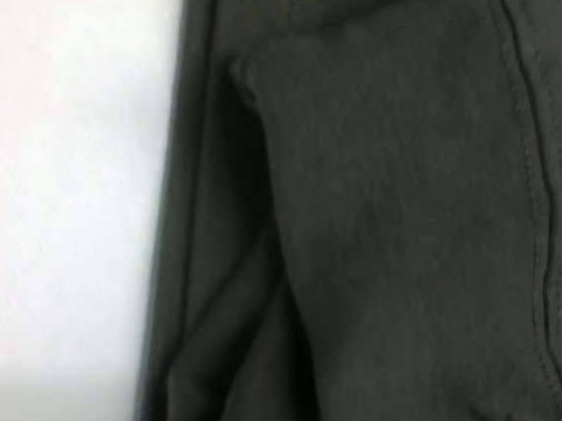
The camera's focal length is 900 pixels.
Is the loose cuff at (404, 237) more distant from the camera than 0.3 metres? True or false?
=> false
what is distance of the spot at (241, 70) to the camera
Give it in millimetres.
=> 177 millimetres
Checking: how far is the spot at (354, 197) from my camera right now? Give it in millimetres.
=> 182 millimetres
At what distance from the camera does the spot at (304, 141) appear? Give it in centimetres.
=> 18.0 centimetres
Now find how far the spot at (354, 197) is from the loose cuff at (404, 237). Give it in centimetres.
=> 1.4 centimetres
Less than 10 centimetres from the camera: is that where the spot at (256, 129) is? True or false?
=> false
